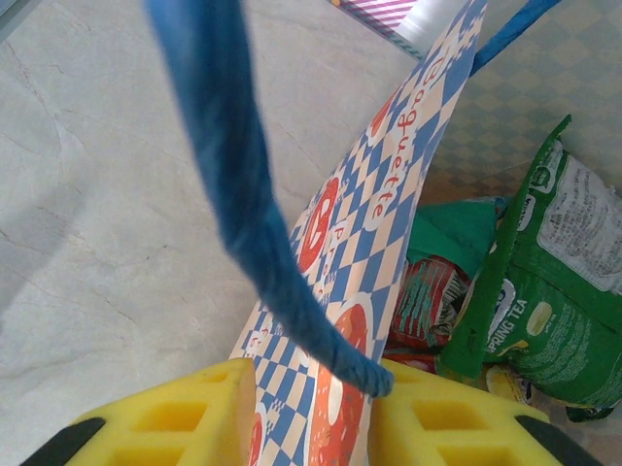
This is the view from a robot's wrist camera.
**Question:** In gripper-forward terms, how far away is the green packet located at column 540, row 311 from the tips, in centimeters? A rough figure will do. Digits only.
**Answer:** 8

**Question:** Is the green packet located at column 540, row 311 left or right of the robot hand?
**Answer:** right

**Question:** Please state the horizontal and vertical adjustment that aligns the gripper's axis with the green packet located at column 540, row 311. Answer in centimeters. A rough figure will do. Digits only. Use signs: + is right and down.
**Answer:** 12, 4

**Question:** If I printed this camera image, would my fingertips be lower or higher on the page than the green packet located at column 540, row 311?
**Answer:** lower

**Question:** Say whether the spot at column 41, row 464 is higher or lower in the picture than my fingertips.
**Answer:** lower

